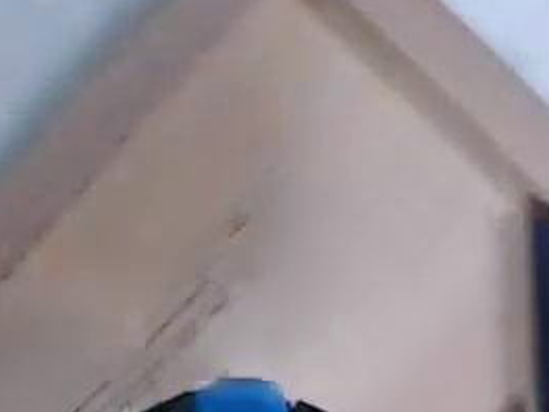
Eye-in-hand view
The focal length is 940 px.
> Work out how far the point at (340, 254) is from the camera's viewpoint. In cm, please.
15.6cm
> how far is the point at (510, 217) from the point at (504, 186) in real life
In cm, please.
0.5cm
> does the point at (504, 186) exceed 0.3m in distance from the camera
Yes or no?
No
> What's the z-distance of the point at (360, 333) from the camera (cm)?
15.6cm
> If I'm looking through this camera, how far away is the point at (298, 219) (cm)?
15.5cm
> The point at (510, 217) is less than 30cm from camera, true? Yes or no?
Yes
